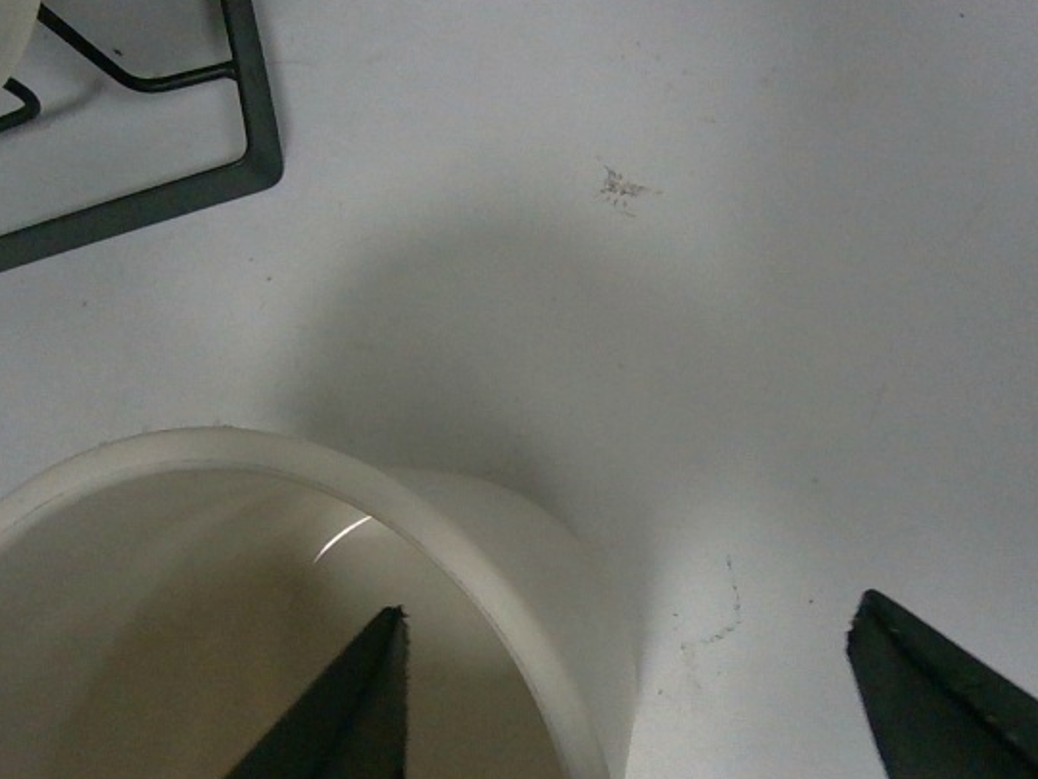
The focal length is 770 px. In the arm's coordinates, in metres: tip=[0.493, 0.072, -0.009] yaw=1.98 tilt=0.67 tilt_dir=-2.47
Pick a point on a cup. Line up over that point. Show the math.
Cup: pixel (495, 570)
Where the gripper would land: (592, 614)
Error right in the picture ≈ -0.008 m
Error up in the picture ≈ 0.007 m
Picture right, in the arm's axes = (cos(yaw), sin(yaw)) = (cos(1.98), sin(1.98)) = (-0.398, 0.917)
Picture up, in the arm's axes = (-sin(yaw), cos(yaw)) = (-0.917, -0.398)
Move = error right · picture right + error up · picture up = -0.008 · (-0.398, 0.917) + 0.007 · (-0.917, -0.398) = (-0.003, -0.010) m
New position = tip + move = (0.493, 0.072) + (-0.003, -0.010) = (0.490, 0.062) m
Length of the move = √((-0.003)² + (-0.010)²) = 0.010 m
Lined up before the move (within 0.02 m)? 0.010 < 0.02, so yes
